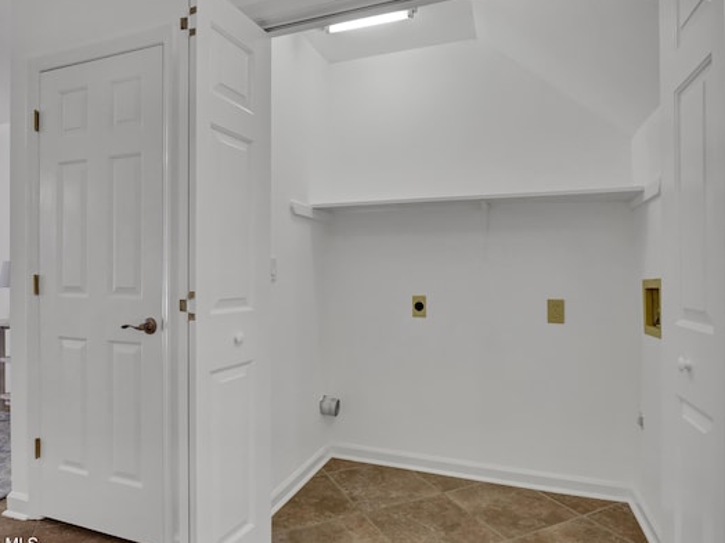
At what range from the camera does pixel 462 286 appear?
2.87 metres

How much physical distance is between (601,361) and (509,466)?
2.61ft

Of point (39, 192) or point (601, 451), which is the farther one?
point (601, 451)

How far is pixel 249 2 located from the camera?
188cm

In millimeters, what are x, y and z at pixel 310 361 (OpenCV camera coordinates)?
(-323, 560, 2954)

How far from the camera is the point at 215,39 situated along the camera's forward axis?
1.62m

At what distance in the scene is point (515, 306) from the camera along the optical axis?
277 cm

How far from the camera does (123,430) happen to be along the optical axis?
2009mm

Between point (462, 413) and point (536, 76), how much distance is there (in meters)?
1.99

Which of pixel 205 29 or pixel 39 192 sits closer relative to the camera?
pixel 205 29

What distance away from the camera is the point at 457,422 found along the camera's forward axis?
2878mm

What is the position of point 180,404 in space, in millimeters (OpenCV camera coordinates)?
(-602, 440, 1567)

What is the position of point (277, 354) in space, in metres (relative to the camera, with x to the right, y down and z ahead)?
(-0.46, 0.45, 2.55)

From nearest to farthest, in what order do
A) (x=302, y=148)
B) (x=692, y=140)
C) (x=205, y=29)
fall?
(x=692, y=140)
(x=205, y=29)
(x=302, y=148)

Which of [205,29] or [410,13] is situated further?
[410,13]

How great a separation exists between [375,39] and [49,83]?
5.65 feet

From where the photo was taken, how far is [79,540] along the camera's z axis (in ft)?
6.64

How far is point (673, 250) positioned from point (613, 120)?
1443 mm

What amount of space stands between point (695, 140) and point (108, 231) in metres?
2.12

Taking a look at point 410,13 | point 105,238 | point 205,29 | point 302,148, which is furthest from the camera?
point 302,148

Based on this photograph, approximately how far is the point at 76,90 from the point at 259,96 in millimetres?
898

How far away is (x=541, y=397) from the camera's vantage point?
272 centimetres

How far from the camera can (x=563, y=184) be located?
8.79ft
